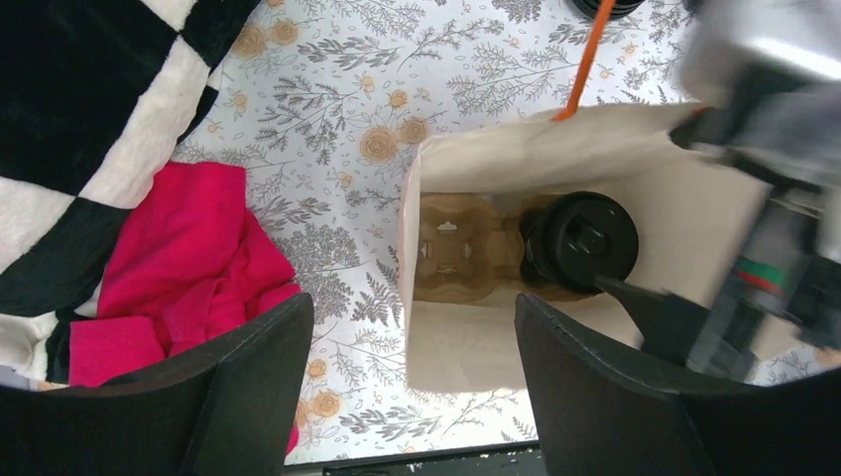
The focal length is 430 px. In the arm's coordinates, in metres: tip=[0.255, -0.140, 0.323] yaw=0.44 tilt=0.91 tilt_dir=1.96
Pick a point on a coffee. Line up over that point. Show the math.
Coffee: pixel (580, 243)
Spot straight below the gripper: (401, 269)
Offset right in the image ≈ 0.145 m
Offset up in the image ≈ 0.026 m
Image right, in the arm's axes = (cos(yaw), sin(yaw)) = (cos(0.44), sin(0.44)) = (0.905, 0.426)
Image up, in the arm's axes = (-sin(yaw), cos(yaw)) = (-0.426, 0.905)
Move = offset right × image right + offset up × image up = 0.145 × (0.905, 0.426) + 0.026 × (-0.426, 0.905) = (0.120, 0.085) m
Target = tip + move = (0.255, -0.140) + (0.120, 0.085) = (0.375, -0.055) m
Length of the move = √(0.120² + 0.085²) = 0.147 m
Lined up to begin with (within 0.02 m)? 0.147 ≥ 0.02, so no
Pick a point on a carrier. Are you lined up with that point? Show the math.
Carrier: pixel (456, 253)
Spot straight below the gripper: (401, 269)
Offset right in the image ≈ 0.059 m
Offset up in the image ≈ 0.018 m
Image right, in the arm's axes = (cos(yaw), sin(yaw)) = (cos(0.44), sin(0.44)) = (0.905, 0.426)
Image up, in the arm's axes = (-sin(yaw), cos(yaw)) = (-0.426, 0.905)
Move = offset right × image right + offset up × image up = 0.059 × (0.905, 0.426) + 0.018 × (-0.426, 0.905) = (0.046, 0.041) m
Target = tip + move = (0.255, -0.140) + (0.046, 0.041) = (0.301, -0.099) m
Length of the move = √(0.046² + 0.041²) = 0.062 m
Lined up (within 0.02 m)? 0.062 ≥ 0.02, so no
